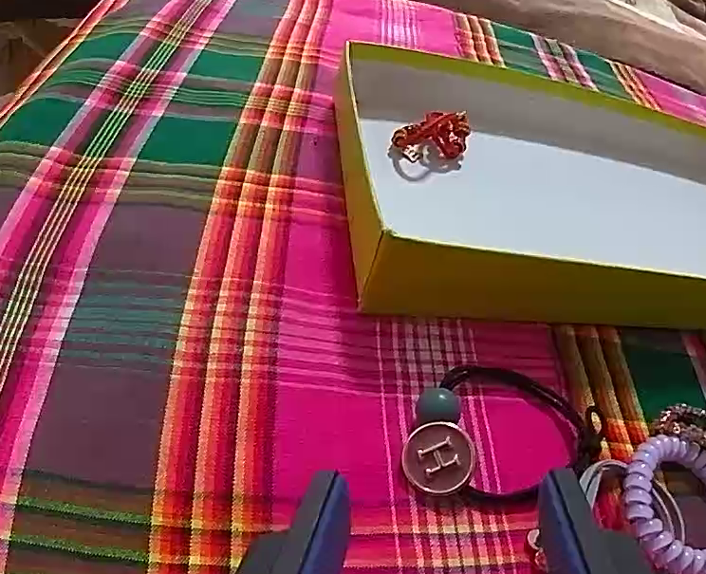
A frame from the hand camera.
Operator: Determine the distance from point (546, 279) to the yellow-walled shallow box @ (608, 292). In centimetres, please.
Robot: About 2.9 cm.
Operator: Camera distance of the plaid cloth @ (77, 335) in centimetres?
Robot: About 16.5 cm.
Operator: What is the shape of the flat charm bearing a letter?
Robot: Round
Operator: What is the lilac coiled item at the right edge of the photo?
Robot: A spiral hair tie
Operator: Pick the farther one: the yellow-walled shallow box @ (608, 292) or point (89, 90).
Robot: Point (89, 90).
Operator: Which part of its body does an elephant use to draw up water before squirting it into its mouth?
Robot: An elephant uses its trunk to draw up water.
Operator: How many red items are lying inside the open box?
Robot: There is one red item inside the box.
